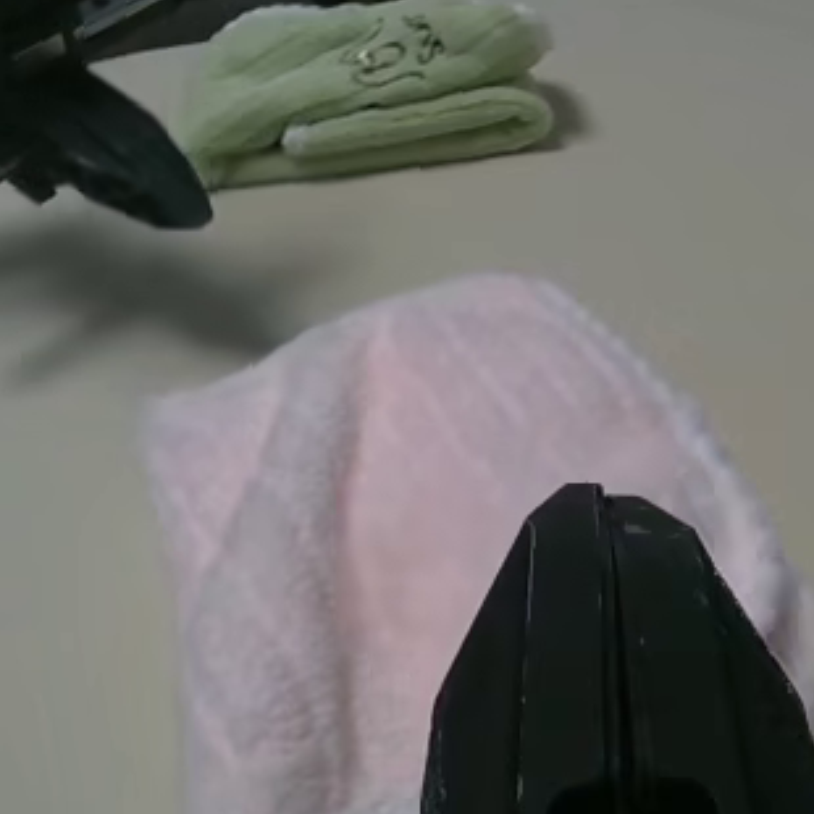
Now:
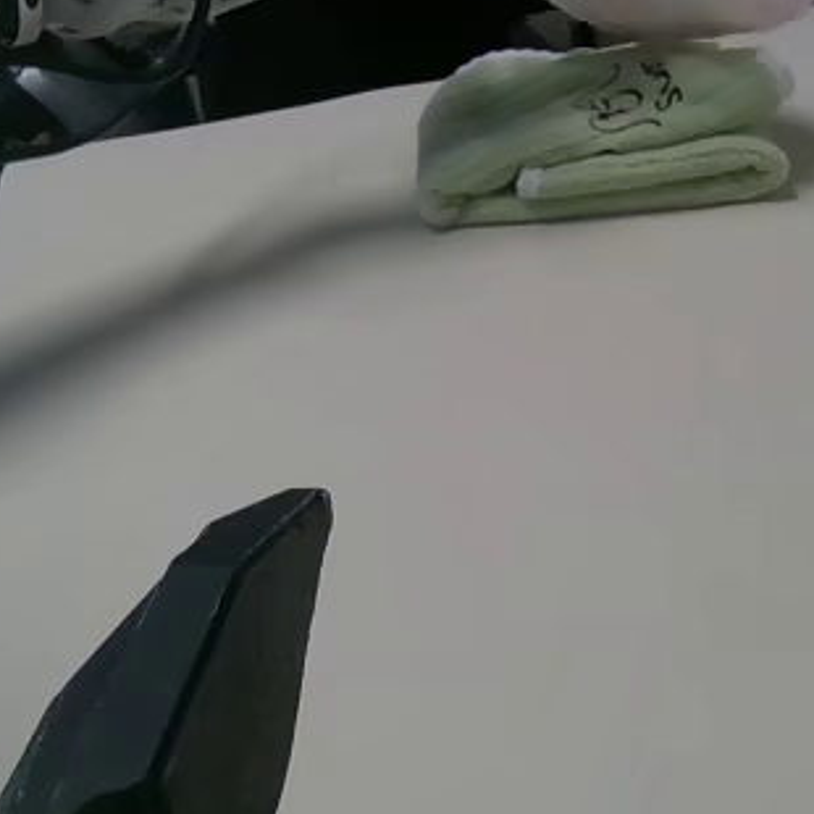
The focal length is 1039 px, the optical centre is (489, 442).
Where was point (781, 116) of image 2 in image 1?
[542, 71]
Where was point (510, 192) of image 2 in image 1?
[277, 150]
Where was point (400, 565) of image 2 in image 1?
[151, 521]
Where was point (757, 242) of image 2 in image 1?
[521, 190]
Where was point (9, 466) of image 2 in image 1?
out of view
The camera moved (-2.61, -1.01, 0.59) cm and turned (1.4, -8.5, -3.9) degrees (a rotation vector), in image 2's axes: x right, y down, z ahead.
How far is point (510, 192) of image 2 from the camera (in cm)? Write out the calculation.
Match in image 1: (277, 150)
Lens distortion: small
With the camera's turn undone = (277, 150) rotated by (-1.4, 8.5, 3.9) degrees = (454, 174)
Disparity in x = 454 - 510 = -56 px
Pixels from centre = 454 - 489 = -35 px
Depth = (focal length * move right - pixels from centre * move ahead) / disparity = (1039 * (-2.61) - (-35) * 0.59) / (-56) = (-2711.79 - (-20.65)) / (-56) = -2691.14 / (-56) = 48.1 cm
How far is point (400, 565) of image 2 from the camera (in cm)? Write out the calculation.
Match in image 1: (151, 521)
Lens distortion: small
With the camera's turn undone = (151, 521) rotated by (-1.4, 8.5, 3.9) degrees = (309, 526)
Disparity in x = 309 - 400 = -91 px
Pixels from centre = 309 - 489 = -180 px
Depth = (focal length * move right - pixels from centre * move ahead) / disparity = (1039 * (-2.61) - (-180) * 0.59) / (-91) = (-2711.79 - (-106.2)) / (-91) = -2605.59 / (-91) = 28.6 cm
